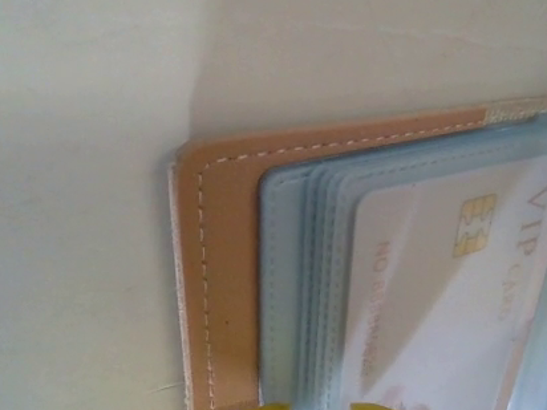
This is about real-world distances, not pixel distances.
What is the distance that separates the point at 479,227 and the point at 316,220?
37 millimetres

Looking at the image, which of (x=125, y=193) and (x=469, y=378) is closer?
(x=125, y=193)

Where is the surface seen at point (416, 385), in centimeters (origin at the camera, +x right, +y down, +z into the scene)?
(2.9, 3.7, 10.4)

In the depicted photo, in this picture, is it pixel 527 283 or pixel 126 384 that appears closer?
pixel 126 384

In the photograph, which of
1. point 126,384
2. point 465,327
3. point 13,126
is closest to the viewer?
point 13,126

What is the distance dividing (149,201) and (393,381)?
0.194 ft

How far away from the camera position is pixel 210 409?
8.9 centimetres

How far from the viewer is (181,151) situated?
0.074m

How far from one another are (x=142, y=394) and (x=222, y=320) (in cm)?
1.9

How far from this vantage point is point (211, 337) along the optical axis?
0.276ft

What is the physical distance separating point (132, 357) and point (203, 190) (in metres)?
0.030

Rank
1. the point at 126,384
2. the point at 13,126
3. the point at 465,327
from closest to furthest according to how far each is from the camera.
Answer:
the point at 13,126
the point at 126,384
the point at 465,327

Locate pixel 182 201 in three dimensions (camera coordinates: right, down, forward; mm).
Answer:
(-13, 0, 74)

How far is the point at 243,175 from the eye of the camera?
0.252 feet

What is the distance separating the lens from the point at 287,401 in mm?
92

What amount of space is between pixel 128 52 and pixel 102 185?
17mm

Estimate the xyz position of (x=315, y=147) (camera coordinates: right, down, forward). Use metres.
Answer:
(0.007, -0.009, 0.081)

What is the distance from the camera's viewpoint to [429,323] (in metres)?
0.098

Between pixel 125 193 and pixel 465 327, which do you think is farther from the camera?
pixel 465 327

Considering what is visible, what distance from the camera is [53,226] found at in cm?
7.0

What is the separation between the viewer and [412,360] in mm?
100

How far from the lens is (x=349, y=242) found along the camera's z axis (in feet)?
0.269

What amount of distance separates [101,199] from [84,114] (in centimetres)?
1.1
